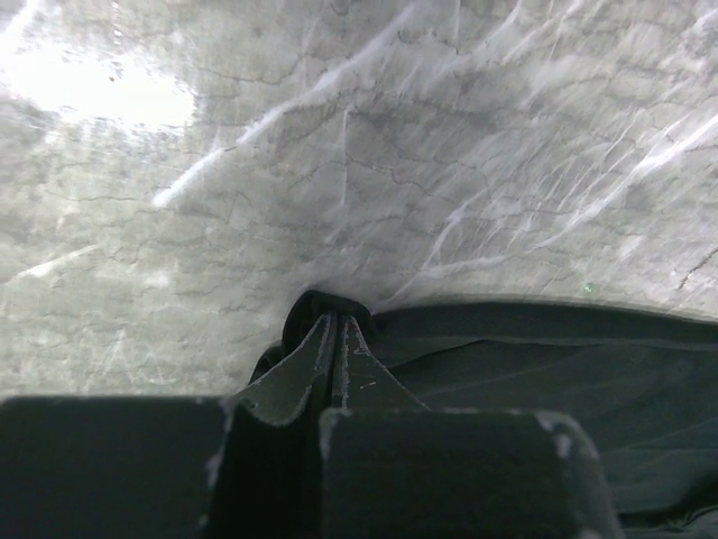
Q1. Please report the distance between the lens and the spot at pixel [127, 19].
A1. Close to 9.0 cm.

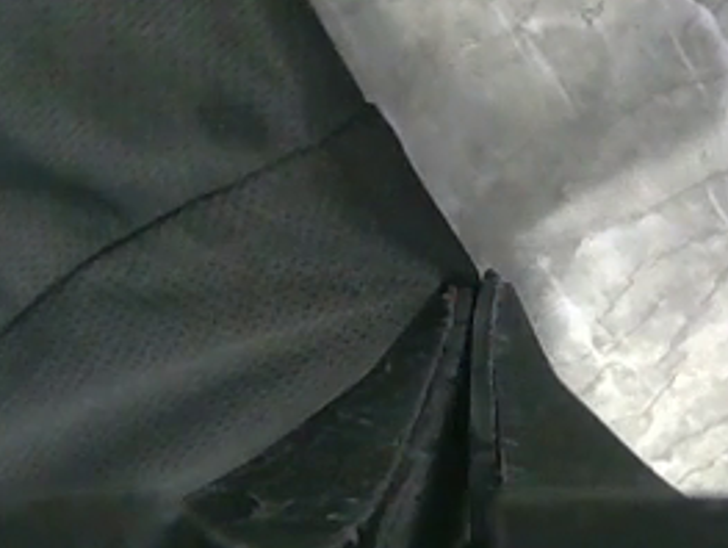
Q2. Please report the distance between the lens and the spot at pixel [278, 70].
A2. Close to 14.3 cm.

